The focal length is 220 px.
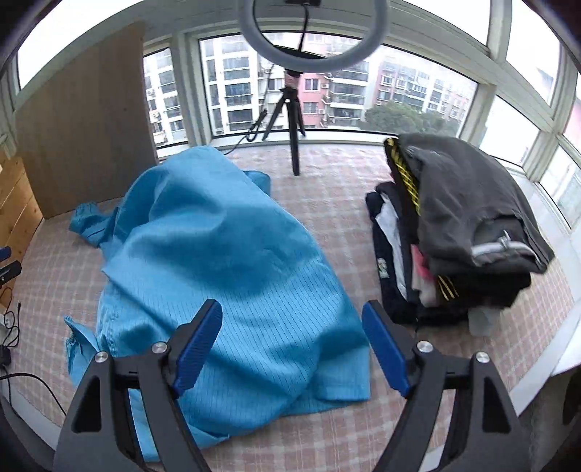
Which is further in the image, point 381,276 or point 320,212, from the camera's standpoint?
point 320,212

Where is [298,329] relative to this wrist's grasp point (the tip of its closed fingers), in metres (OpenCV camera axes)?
(0.007, 0.048, 0.076)

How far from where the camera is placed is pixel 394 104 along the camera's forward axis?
0.508 m

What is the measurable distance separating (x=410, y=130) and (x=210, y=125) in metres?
0.601

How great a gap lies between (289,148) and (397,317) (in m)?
0.428

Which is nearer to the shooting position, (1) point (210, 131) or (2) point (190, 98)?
(2) point (190, 98)

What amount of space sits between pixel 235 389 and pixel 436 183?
298 millimetres

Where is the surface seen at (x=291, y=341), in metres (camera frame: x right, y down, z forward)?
(0.002, 0.094, 0.197)

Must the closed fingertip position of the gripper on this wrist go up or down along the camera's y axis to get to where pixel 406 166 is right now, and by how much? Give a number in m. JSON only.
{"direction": "up", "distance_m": 0.135}

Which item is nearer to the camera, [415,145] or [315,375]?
[315,375]

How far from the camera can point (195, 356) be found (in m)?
0.072

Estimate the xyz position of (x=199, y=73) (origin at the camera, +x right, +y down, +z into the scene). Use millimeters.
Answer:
(-205, -387, 375)

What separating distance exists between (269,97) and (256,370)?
1.838ft

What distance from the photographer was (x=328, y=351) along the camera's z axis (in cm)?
21.9

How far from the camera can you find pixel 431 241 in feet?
0.613

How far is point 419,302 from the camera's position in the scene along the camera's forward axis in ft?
0.766

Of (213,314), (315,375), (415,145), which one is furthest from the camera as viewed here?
(415,145)

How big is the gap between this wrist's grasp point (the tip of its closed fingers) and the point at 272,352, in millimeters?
91

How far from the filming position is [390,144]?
0.928 feet

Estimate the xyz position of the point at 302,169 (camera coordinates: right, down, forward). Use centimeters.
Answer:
(2.7, -15.3, 45.2)

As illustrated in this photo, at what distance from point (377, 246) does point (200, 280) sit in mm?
250

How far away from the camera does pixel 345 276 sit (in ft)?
0.987

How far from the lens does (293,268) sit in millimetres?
247

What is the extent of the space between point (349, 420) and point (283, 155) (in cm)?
49.9

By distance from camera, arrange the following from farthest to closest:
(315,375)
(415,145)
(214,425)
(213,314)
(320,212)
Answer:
1. (320,212)
2. (415,145)
3. (315,375)
4. (214,425)
5. (213,314)

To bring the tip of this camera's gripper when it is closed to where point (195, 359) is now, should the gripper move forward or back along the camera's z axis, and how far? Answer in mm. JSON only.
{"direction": "back", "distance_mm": 57}

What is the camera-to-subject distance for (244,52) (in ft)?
1.206
